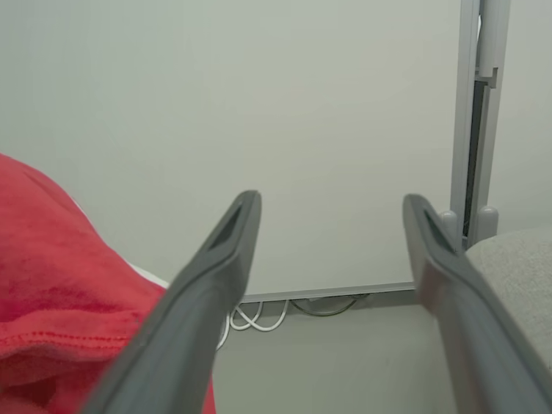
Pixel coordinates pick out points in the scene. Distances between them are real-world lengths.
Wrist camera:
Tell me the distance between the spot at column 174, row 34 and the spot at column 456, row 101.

That's roughly 461 mm.

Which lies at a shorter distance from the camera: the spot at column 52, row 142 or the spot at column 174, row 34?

The spot at column 174, row 34 is closer to the camera.

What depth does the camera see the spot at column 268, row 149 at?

I'd say 625 mm.

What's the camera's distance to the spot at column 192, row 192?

It's roughly 680 mm from the lens.

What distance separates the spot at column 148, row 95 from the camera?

Looks like 609 mm.

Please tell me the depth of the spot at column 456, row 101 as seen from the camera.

The spot at column 456, row 101 sits about 548 mm away.

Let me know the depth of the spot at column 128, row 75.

Estimated at 598 mm.

